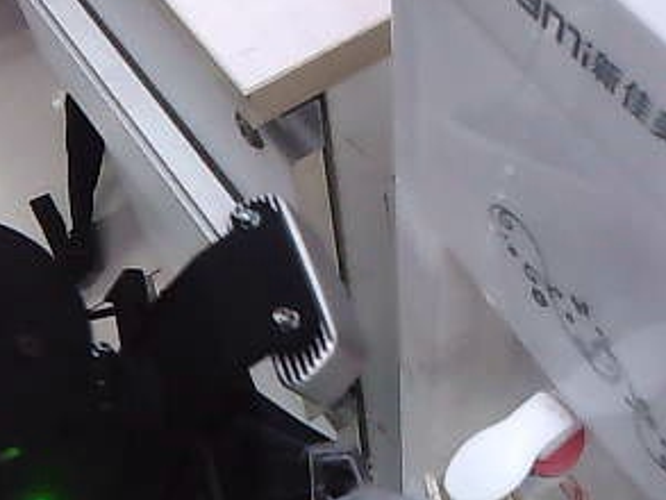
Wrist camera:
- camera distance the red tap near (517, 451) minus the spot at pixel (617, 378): 4.4 cm
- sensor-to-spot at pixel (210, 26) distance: 46.2 cm
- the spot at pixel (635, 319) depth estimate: 24.0 cm
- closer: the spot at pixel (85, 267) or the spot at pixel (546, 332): the spot at pixel (546, 332)
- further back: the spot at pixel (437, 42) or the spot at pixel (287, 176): the spot at pixel (287, 176)
